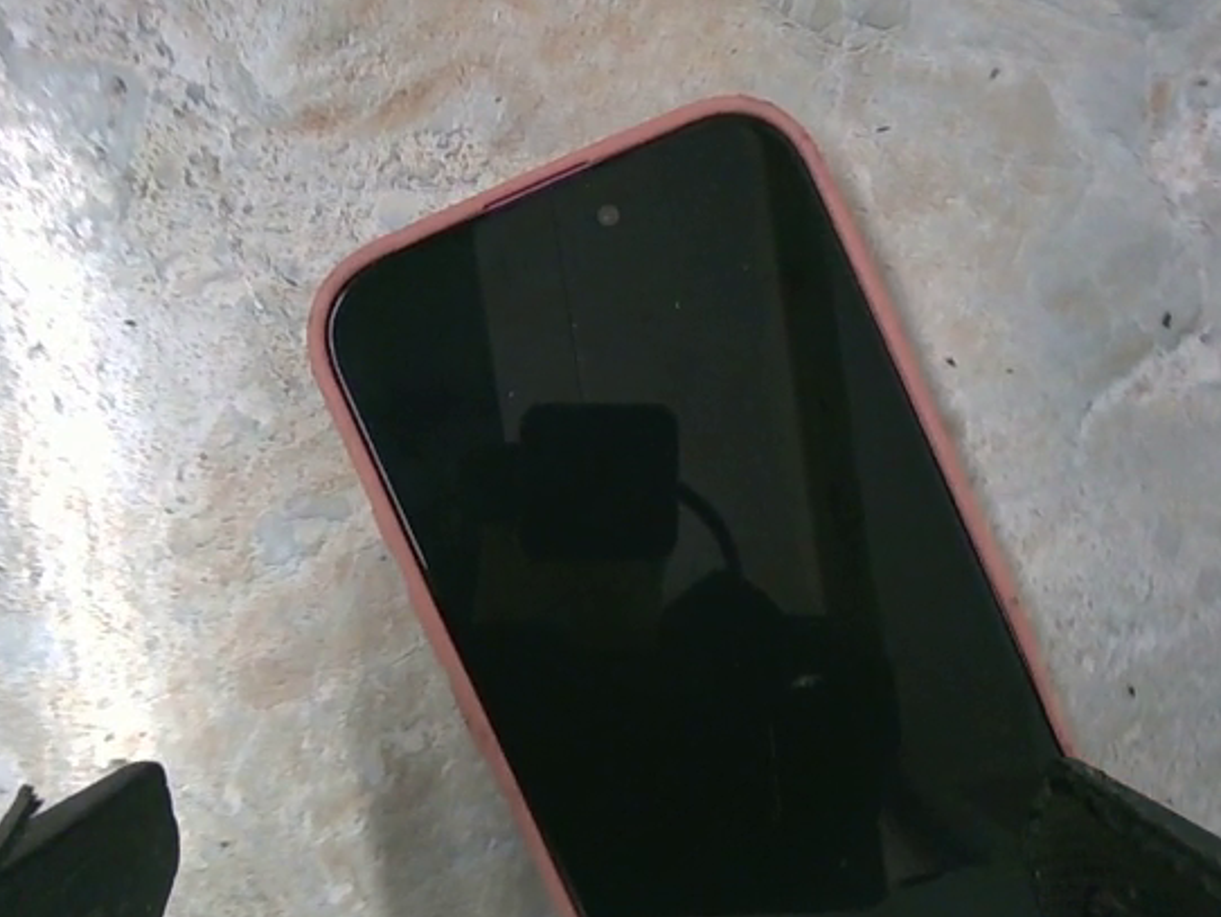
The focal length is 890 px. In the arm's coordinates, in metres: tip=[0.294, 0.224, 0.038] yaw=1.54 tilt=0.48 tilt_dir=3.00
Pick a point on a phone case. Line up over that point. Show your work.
Phone case: pixel (724, 104)
Where the gripper would land: (593, 753)
Gap right in the image ≈ 0.017 m
Gap up in the image ≈ 0.086 m
Image right, in the arm's axes = (cos(yaw), sin(yaw)) = (cos(1.54), sin(1.54)) = (0.031, 1.000)
Image up, in the arm's axes = (-sin(yaw), cos(yaw)) = (-1.000, 0.031)
Move = gap right * image right + gap up * image up = 0.017 * (0.031, 1.000) + 0.086 * (-1.000, 0.031) = (-0.085, 0.020) m
New position = tip + move = (0.294, 0.224) + (-0.085, 0.020) = (0.209, 0.244) m
Distance to move = sqrt((-0.085)^2 + 0.020^2) = 0.087 m
Already lined up (within 0.02 m)? 0.087 >= 0.02, so no
